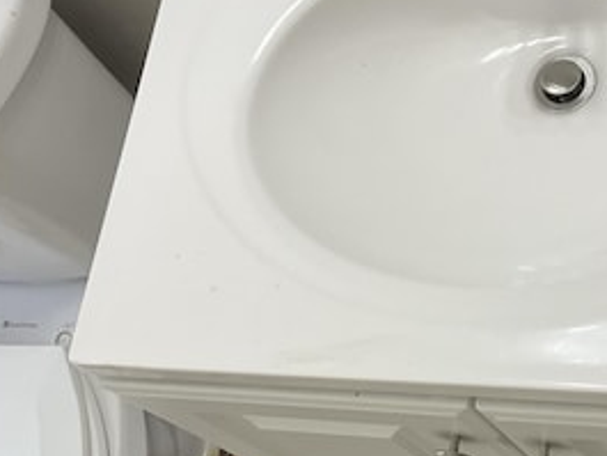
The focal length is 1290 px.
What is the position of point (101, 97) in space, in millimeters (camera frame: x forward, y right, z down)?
(1419, -213, -138)

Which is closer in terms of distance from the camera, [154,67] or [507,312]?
[507,312]

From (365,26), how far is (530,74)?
5.4 inches

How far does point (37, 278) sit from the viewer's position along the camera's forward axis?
1.56 meters

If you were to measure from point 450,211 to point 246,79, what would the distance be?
18 centimetres

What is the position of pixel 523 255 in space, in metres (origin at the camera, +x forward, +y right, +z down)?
(0.93, 0.16, 0.02)

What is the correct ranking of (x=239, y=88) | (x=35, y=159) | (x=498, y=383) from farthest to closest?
(x=35, y=159), (x=239, y=88), (x=498, y=383)

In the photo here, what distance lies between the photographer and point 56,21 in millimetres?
1340

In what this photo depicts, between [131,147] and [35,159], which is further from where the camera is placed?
[35,159]

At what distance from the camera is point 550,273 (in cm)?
89

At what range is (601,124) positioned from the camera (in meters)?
0.97

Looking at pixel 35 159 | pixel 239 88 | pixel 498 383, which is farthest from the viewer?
pixel 35 159

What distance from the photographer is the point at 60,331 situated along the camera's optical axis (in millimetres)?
1535

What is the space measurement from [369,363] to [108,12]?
788mm

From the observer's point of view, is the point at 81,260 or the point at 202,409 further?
the point at 81,260

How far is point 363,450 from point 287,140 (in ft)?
0.84

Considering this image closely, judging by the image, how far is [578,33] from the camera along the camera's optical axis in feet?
3.36

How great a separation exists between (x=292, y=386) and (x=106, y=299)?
0.15 meters

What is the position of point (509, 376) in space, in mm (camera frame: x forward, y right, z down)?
(789, 128, 92)

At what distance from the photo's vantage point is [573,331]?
0.79m

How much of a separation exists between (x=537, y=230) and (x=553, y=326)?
0.52 feet

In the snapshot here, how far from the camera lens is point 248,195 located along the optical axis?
94 centimetres

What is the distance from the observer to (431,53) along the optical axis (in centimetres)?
105
